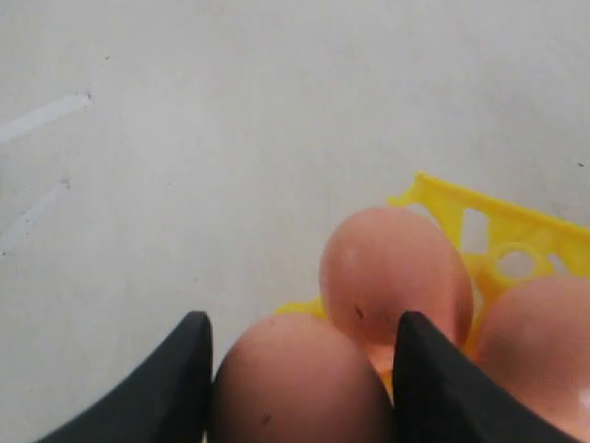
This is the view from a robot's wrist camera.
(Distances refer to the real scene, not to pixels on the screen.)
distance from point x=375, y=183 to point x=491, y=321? 12 centimetres
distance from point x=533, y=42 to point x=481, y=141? 7 centimetres
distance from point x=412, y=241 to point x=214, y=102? 21 centimetres
